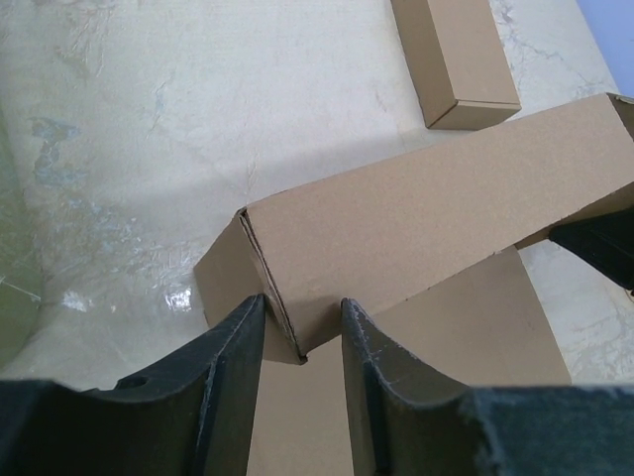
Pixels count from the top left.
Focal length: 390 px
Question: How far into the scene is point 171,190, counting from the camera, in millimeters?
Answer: Around 313 mm

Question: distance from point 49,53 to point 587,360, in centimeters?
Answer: Around 60.7 cm

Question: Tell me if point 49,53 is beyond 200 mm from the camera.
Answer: Yes

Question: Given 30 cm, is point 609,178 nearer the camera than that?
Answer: Yes

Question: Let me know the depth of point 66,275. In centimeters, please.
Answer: Around 27.2 cm

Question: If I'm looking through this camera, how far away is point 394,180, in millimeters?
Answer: Around 172 mm

